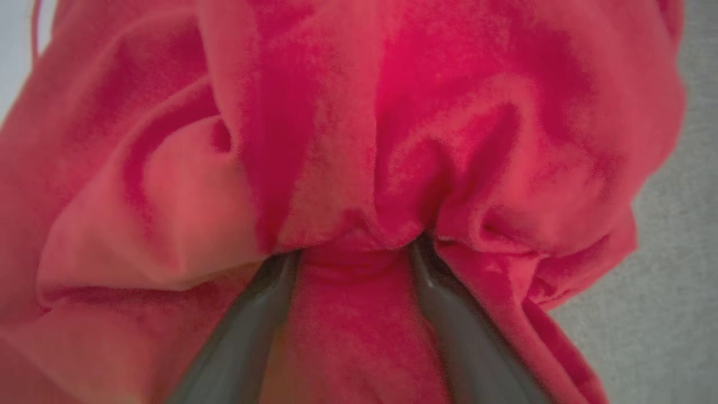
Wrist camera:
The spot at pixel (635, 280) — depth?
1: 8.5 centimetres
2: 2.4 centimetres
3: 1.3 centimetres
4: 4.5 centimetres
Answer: 1
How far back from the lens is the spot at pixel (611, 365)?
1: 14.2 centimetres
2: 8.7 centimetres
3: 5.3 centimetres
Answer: 2
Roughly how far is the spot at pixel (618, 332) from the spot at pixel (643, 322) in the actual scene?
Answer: 1.0 centimetres
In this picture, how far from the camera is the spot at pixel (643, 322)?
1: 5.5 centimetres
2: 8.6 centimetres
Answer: 2
